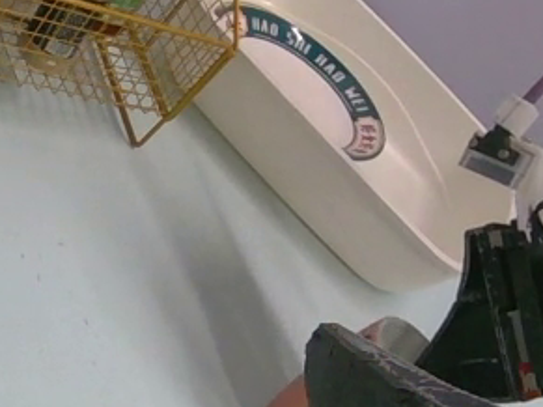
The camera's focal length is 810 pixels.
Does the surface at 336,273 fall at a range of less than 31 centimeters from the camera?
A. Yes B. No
B.
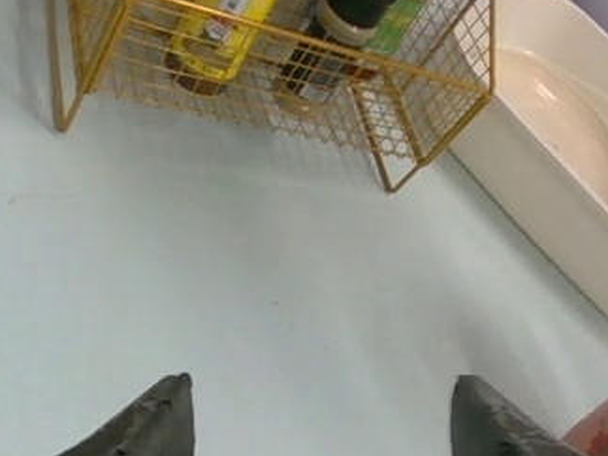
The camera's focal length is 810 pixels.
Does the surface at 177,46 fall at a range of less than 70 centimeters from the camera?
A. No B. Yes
B.
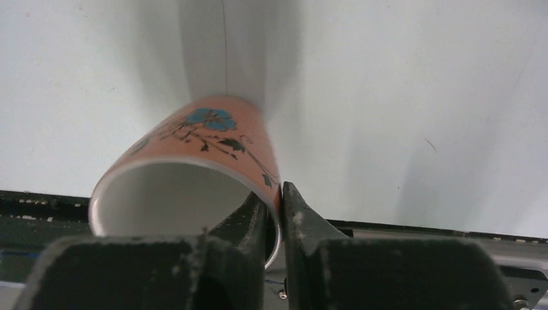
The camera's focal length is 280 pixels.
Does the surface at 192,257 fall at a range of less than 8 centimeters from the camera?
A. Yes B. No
A.
